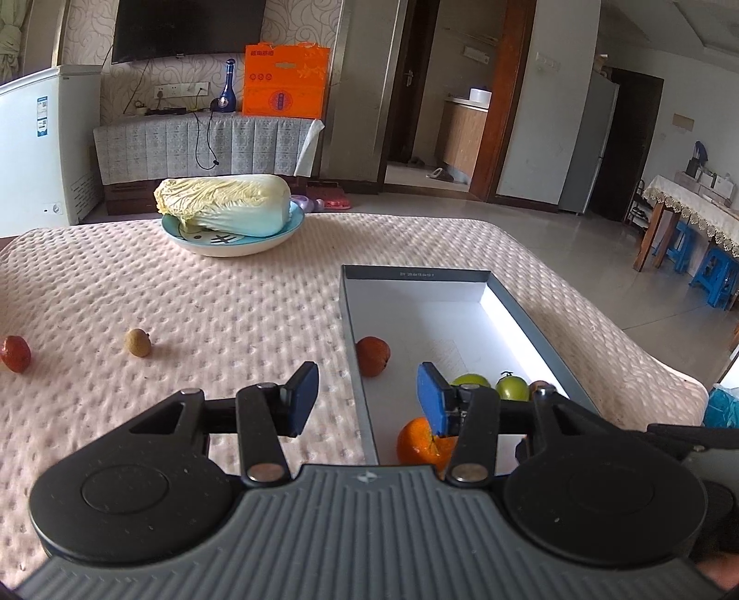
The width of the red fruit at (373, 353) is 2.6 cm.
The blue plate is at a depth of 36.8 cm.
